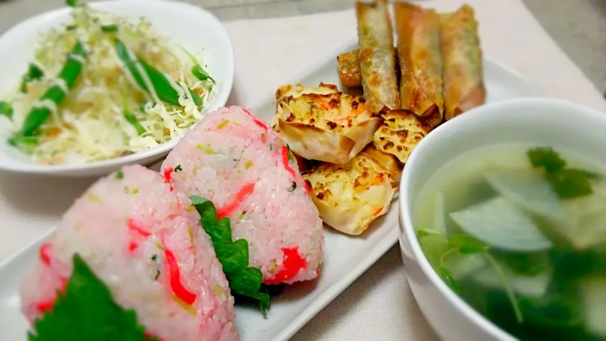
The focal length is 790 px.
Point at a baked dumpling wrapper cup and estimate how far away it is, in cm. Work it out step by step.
Location: (324, 122)
Endpoints: (277, 108), (372, 136)
Size in pixels = √((372 − 277)² + (136 − 108)²) = 99 px
Real size ≈ 5.0 cm
Distance from the camera = focal length × real size / size in pixels = 790 × 5.0 / 99 = 39.9 cm
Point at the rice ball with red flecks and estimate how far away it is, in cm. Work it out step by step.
Location: (252, 191)
Endpoints: (197, 122), (316, 275)
Size in pixels = √((316 − 197)² + (275 − 122)²) = 194 px
Real size ≈ 8.8 cm
Distance from the camera = focal length × real size / size in pixels = 790 × 8.8 / 194 = 35.8 cm
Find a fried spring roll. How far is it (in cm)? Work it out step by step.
Location: (461, 62)
Endpoints: (461, 7), (463, 112)
Size in pixels = √((463 − 461)² + (112 − 7)²) = 105 px
Real size ≈ 5.8 cm
Distance from the camera = focal length × real size / size in pixels = 790 × 5.8 / 105 = 43.6 cm
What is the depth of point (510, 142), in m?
0.338
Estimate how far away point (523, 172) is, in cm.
33.4
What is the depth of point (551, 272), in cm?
30.6
